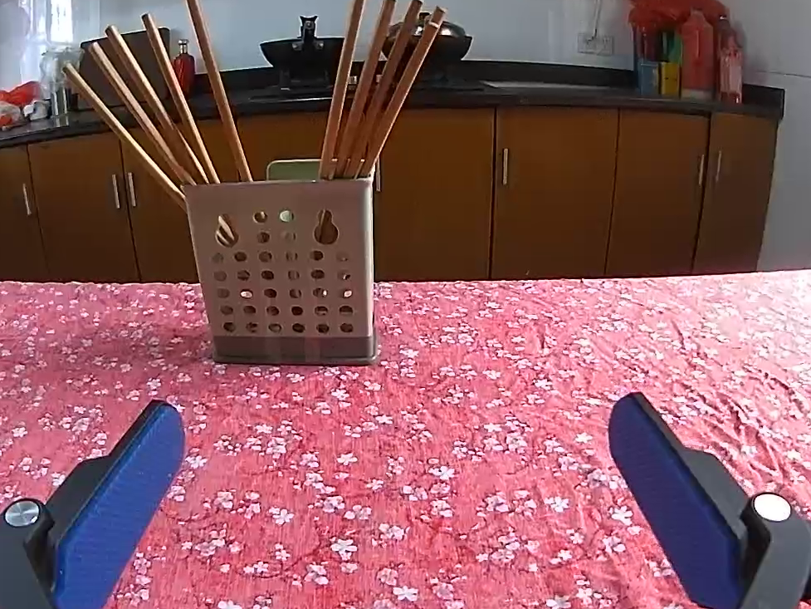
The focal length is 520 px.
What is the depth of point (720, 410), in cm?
30.0
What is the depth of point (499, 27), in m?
1.879
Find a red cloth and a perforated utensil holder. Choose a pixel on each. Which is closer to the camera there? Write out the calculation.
Red cloth: at (396, 575), depth ≈ 20.6 cm
Perforated utensil holder: at (285, 252), depth ≈ 34.7 cm
Compare the depths: 20.6 < 34.7
Closer: red cloth
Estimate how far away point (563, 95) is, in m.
1.444
